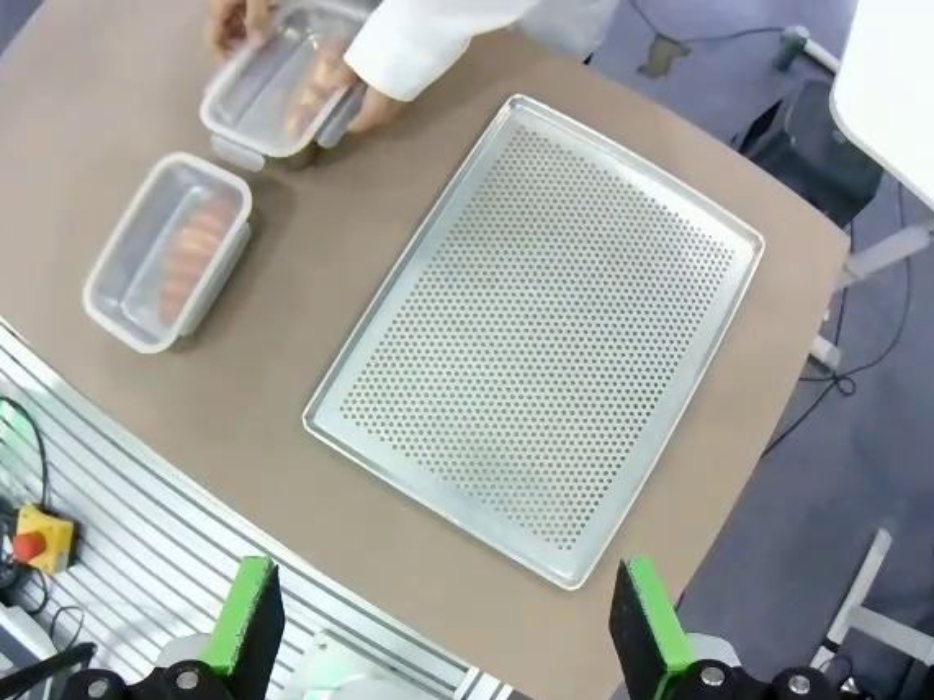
Question: For my lab report, what is the width of the perforated metal tray? Roughly is fine. Tell me briefly.
Answer: Around 0.31 m across.

